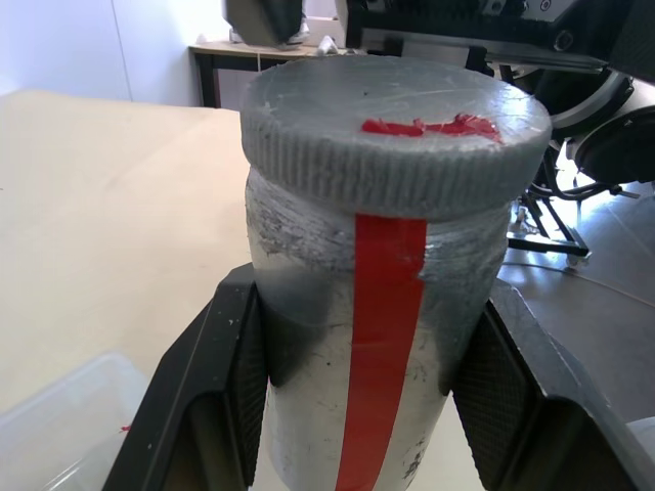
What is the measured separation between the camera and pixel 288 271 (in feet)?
0.204

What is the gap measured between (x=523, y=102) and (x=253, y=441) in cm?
7.5

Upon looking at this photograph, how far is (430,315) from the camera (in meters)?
0.061

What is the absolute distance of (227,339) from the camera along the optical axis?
0.211 feet

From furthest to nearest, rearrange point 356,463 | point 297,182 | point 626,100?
1. point 626,100
2. point 356,463
3. point 297,182

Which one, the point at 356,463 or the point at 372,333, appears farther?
the point at 356,463

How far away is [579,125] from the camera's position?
0.884 ft

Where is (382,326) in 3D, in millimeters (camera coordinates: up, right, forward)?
(-12, 8, 61)

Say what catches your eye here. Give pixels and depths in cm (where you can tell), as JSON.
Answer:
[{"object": "clear box", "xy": [61, 431]}, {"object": "jar", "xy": [379, 339], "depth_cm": 6.2}, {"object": "grey ribbed lid", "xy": [394, 127], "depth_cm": 5.5}]

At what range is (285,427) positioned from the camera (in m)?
0.088

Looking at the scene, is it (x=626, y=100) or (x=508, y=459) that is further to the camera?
(x=626, y=100)

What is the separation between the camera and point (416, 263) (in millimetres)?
56

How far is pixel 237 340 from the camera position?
6.4cm

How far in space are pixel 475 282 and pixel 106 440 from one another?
0.655ft

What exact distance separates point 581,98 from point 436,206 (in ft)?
0.900

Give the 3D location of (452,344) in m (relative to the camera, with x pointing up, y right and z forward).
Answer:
(-0.016, 0.021, 0.068)

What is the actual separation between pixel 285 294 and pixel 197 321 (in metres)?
0.017

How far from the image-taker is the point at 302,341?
0.221 ft
